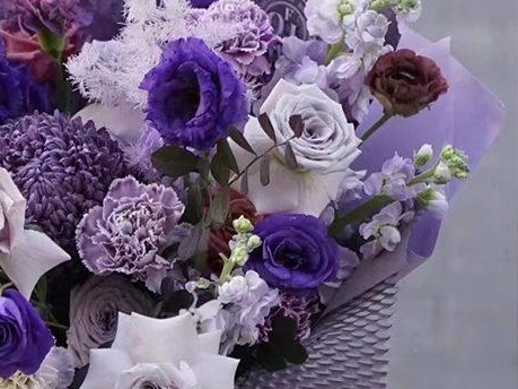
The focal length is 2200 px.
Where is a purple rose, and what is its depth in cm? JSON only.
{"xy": [194, 96], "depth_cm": 147.4}
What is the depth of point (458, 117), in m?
1.64
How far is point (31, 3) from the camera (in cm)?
158.2
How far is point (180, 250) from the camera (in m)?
1.47
